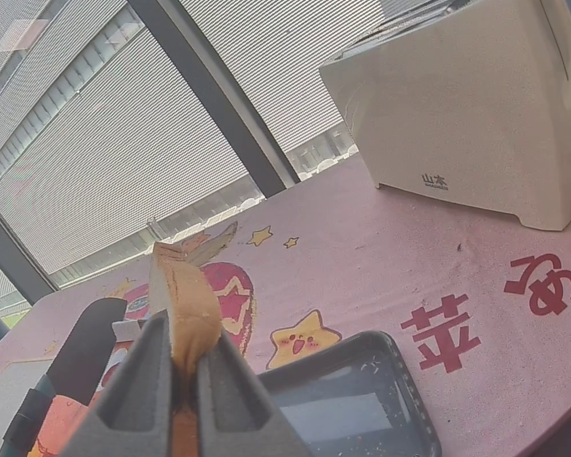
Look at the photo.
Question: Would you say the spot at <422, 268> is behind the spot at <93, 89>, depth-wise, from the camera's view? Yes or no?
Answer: no

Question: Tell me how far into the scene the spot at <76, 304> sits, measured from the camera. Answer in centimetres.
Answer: 44.1 centimetres

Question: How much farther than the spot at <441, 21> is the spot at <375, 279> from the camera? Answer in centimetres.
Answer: 10.6 centimetres

